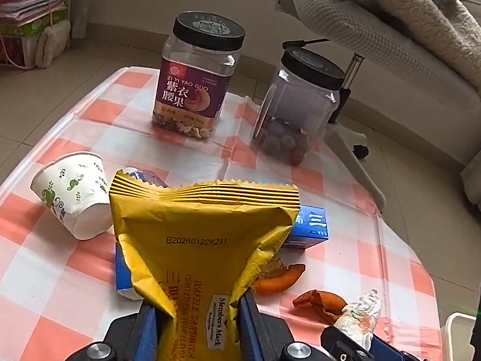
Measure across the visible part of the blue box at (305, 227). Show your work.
Actual span: about 4.9 cm
Edge pixels: (305, 205), (305, 248)
Span in pixels = 248 - 205 = 43 px
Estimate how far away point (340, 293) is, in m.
0.34
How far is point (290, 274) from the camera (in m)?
0.32
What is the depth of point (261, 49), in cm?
113.0
